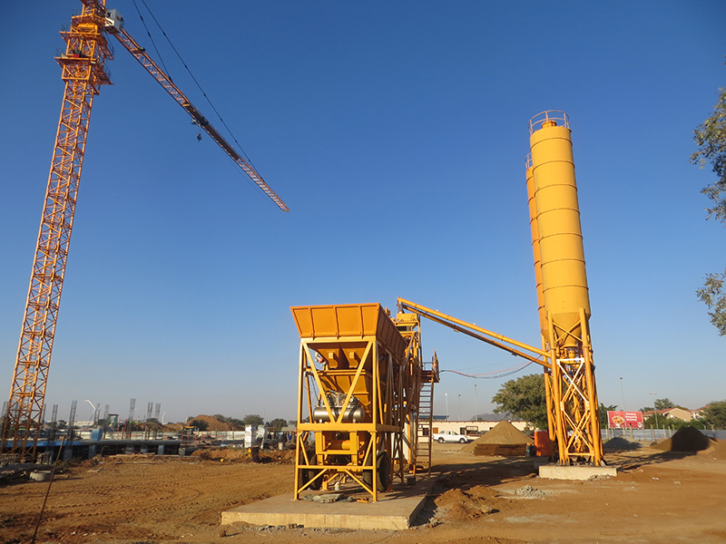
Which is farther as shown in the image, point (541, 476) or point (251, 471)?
point (251, 471)

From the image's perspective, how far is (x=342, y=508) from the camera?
42.6 ft

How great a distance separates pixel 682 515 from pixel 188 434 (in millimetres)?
58395

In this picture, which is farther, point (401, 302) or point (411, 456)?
point (401, 302)

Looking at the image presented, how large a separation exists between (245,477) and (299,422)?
43.2 ft

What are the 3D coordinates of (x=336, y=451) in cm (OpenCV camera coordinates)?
(-84, 565, 1530)

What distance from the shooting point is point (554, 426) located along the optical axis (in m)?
27.8

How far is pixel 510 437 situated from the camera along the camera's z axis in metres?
46.3

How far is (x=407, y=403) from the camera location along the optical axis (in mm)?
20969

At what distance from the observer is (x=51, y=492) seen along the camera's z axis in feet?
64.1

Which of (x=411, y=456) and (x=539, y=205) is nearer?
(x=411, y=456)

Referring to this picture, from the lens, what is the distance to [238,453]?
4012 cm

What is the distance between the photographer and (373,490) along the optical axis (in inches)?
554

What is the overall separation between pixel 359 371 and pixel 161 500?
9383 mm

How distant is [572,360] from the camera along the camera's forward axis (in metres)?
24.1

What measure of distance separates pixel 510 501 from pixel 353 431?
6.00 m

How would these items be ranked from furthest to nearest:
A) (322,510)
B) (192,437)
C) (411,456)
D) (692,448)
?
(192,437), (692,448), (411,456), (322,510)

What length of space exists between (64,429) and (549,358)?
4889 centimetres

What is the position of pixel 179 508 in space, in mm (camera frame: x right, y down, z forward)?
(-6004, 7723, 15852)

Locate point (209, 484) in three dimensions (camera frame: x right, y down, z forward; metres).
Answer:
(-7.21, 9.98, 22.75)

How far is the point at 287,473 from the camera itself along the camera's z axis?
2755 cm

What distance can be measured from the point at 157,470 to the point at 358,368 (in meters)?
21.3

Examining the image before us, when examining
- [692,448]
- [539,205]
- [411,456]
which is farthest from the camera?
[692,448]
